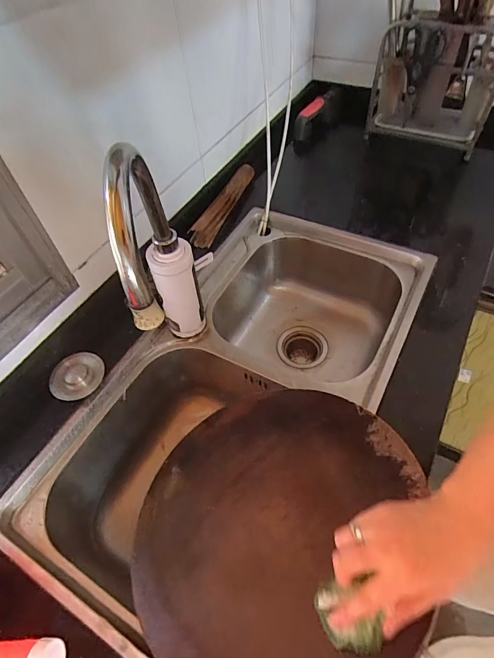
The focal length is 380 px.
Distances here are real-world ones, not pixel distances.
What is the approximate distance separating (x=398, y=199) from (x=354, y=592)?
1.033 metres

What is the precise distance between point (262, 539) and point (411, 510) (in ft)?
0.558

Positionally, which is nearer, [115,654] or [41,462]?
[115,654]

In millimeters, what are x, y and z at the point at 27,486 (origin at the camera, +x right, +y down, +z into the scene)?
(-304, 218, 526)

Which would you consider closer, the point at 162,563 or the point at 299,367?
the point at 162,563

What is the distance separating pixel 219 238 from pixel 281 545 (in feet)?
1.899

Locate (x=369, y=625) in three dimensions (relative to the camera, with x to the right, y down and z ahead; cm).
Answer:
(10.6, 25.7, 32.8)

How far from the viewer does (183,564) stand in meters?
0.437

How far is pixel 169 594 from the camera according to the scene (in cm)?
41.9

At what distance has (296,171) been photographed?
106.5 centimetres

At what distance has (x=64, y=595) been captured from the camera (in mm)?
437

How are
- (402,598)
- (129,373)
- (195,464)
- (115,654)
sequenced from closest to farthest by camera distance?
(402,598) → (115,654) → (195,464) → (129,373)

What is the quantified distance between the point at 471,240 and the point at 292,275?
58.6 centimetres

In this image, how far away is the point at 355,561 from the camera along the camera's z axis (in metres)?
0.344

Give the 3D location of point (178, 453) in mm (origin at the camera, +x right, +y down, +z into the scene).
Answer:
(-99, 182, 554)

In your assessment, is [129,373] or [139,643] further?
[129,373]

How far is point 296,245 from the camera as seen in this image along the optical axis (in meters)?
0.822

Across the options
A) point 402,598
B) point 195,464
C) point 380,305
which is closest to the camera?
point 402,598

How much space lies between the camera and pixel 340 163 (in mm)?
1035

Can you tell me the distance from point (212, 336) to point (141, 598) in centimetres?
37.8

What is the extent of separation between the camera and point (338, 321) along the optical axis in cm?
86.0

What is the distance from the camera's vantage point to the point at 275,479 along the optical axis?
0.478 meters

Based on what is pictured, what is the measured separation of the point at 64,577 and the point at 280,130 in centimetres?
97.9
